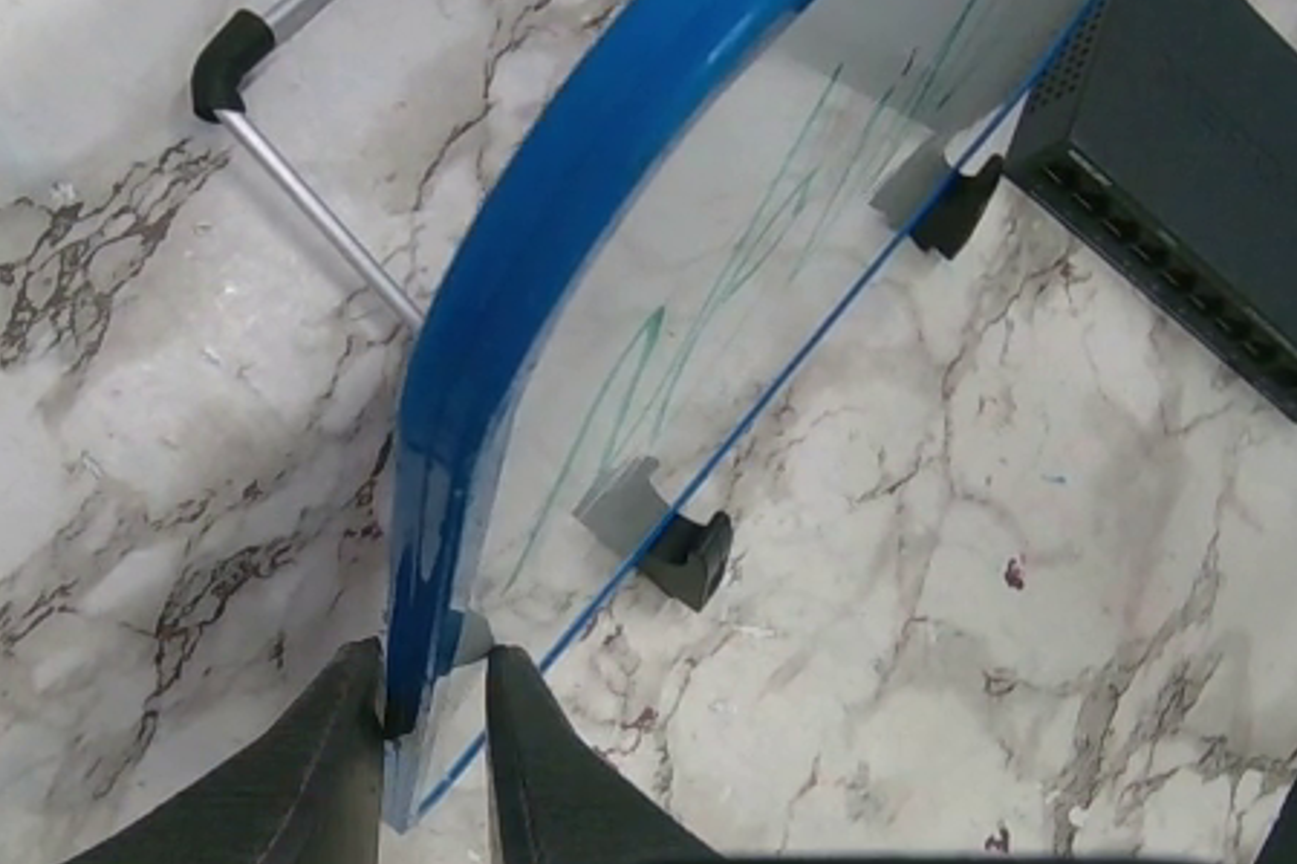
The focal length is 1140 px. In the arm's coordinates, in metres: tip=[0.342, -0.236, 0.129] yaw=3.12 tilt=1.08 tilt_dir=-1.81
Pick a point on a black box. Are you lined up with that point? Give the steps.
Black box: at (1180, 137)
Where the gripper would land if lowered vertically: (266, 689)
Offset right in the picture ≈ 0.276 m
Offset up in the picture ≈ 0.173 m
Picture right, in the arm's axes = (cos(yaw), sin(yaw)) = (cos(3.12), sin(3.12)) = (-1.000, 0.022)
Picture up, in the arm's axes = (-sin(yaw), cos(yaw)) = (-0.022, -1.000)
Move = offset right × picture right + offset up × picture up = 0.276 × (-1.000, 0.022) + 0.173 × (-0.022, -1.000) = (-0.280, -0.167) m
Target = tip + move = (0.342, -0.236) + (-0.280, -0.167) = (0.062, -0.403) m
Distance to move = √((-0.280)² + (-0.167)²) = 0.326 m
Lined up (within 0.02 m)? 0.326 ≥ 0.02, so no
